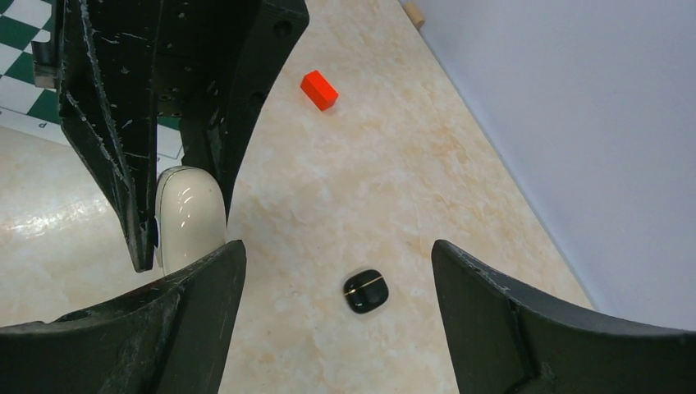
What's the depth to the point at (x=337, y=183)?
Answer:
around 47.8 cm
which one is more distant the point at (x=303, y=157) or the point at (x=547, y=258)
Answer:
the point at (x=547, y=258)
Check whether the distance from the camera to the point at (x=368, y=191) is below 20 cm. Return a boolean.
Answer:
false
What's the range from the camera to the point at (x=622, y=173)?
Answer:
around 51.6 cm
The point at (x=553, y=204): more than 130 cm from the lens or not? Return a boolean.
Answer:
false
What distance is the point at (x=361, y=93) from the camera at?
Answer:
around 56.0 cm
